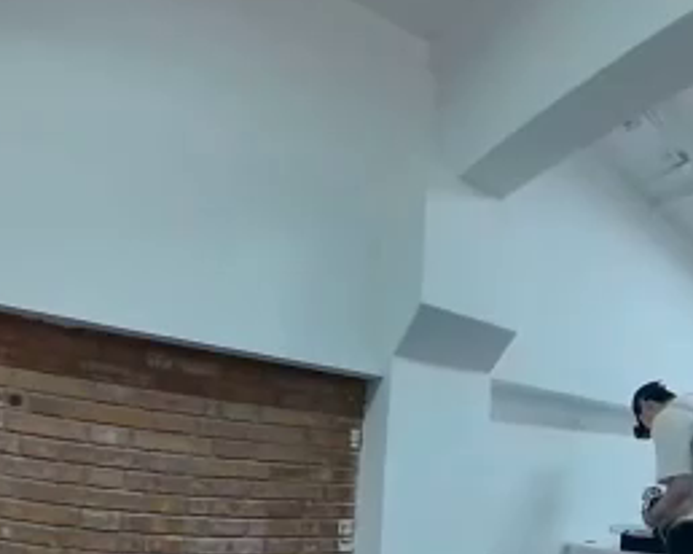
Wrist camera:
For this image, determine the depth of the point at (554,407). Give it in meters.
1.66
For this image, determine the depth of the point at (280,332). Give it in meters.
1.22
For this image, determine the depth of the point at (358,63). Give it in meters.
1.71
For this image, determine the depth of the point at (197,65). Give it in meters.
1.41
For this image, determine the depth of the point at (457,313). Give it in meters.
1.22
